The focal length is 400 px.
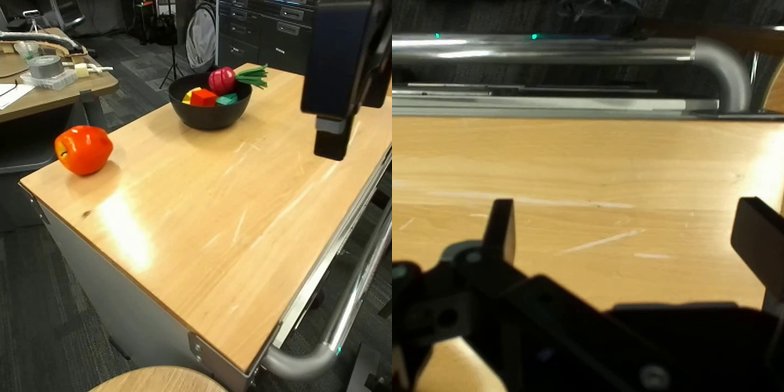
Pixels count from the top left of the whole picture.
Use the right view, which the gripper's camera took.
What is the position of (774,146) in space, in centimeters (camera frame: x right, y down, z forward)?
(15.3, -4.0, 33.9)

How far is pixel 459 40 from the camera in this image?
33.9 centimetres

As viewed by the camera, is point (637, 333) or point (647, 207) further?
point (647, 207)

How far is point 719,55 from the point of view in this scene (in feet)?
1.17

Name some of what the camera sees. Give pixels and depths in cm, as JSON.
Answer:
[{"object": "silver metal rail", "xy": [566, 48], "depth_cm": 34.6}]

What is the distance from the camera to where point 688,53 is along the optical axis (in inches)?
13.97

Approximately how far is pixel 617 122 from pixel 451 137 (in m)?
0.14

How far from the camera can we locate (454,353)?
0.38m

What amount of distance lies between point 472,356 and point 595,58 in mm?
303

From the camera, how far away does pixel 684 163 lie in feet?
1.11

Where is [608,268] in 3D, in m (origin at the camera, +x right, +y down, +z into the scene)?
(0.018, 0.066, 0.363)

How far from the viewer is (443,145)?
329 millimetres

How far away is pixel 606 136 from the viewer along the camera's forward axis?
0.33m

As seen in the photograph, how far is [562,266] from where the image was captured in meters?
0.36

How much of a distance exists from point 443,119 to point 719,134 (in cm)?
22.6

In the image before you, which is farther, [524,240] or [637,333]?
[524,240]

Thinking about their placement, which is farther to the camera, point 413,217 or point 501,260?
point 413,217

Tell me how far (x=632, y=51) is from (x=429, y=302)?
29.9cm
